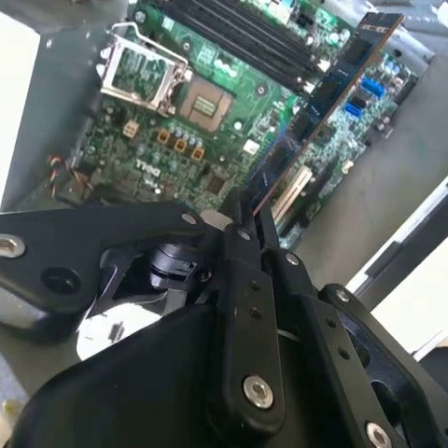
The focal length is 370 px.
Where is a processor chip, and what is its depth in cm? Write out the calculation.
Pixel: (206, 103)
Endpoints: (186, 95), (225, 114)
Apparent span = sqrt((225 - 186)^2 + (114 - 95)^2) = 43 px
Real span: about 4.0 cm
Depth = focal length * real span / apparent span = 370 * 4.0 / 43 = 34.4 cm
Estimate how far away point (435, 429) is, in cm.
7.6
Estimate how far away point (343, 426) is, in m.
0.063
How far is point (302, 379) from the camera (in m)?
0.078
